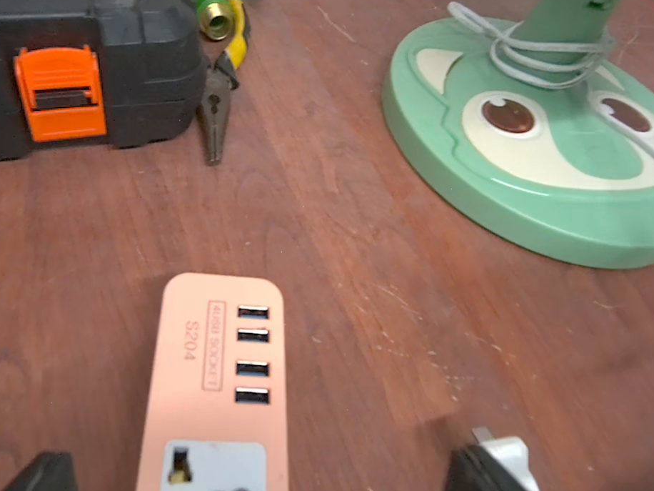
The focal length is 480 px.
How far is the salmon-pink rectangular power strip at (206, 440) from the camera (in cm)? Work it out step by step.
Physical size ≈ 4.6 cm
Edge pixels: (143, 440), (286, 440)
Size in pixels = 286 - 143 = 143 px
Distance = focal length · physical size / size in pixels = 480 · 4.6 / 143 = 15.4 cm
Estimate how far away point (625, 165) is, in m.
0.283
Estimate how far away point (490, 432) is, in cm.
20.1
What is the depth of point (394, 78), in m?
0.323
